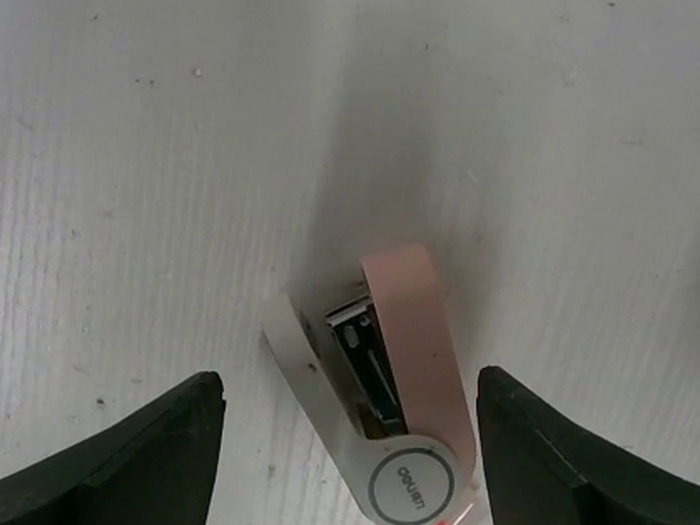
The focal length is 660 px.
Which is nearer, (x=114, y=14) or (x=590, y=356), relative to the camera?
(x=114, y=14)

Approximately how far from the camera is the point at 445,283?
173 millimetres

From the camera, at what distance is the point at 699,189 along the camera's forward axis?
17.3cm

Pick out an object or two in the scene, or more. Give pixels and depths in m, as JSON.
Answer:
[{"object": "small pink-and-white plastic stapler", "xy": [390, 392], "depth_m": 0.156}]

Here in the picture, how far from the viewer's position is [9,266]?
0.163 metres

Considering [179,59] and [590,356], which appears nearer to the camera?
[179,59]

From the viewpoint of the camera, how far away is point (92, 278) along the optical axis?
6.49 inches

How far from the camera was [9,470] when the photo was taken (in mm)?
173

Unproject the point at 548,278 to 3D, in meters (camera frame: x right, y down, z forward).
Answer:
(0.053, 0.004, 0.175)

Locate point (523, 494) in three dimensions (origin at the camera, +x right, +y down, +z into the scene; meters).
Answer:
(0.027, 0.036, 0.101)

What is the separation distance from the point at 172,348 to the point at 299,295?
0.035 m

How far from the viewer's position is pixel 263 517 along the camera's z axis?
18.3 cm

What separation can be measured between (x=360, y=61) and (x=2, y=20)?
0.080 meters

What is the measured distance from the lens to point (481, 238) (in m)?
0.171

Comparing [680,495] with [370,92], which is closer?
[680,495]

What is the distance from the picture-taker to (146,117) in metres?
0.158

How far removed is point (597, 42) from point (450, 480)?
0.113 m

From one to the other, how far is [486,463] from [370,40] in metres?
0.100
